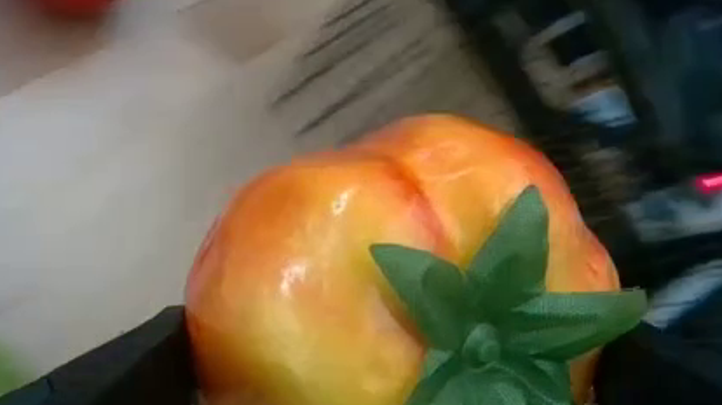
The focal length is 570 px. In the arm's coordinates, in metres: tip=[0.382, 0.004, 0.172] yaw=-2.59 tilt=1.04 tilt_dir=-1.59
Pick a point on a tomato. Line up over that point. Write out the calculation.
Tomato: pixel (398, 325)
Going straight down, the gripper lands at: (376, 333)
Gap right in the image ≈ -0.017 m (measured in the arm's xy plane; from this camera angle, the point appears right of the landing spot)
Gap up in the image ≈ -0.006 m
Image right, in the arm's axes = (cos(yaw), sin(yaw)) = (cos(-2.59), sin(-2.59)) = (-0.852, -0.524)
Image up, in the arm's axes = (-sin(yaw), cos(yaw)) = (0.524, -0.852)
Move = gap right * image right + gap up * image up = -0.017 * (-0.852, -0.524) + (-0.006) * (0.524, -0.852) = (0.011, 0.014) m
Target = tip + move = (0.382, 0.004) + (0.011, 0.014) = (0.393, 0.018) m
Length of the move = sqrt(0.011^2 + 0.014^2) = 0.018 m
Lined up to begin with (within 0.02 m)? 0.018 < 0.02, so yes
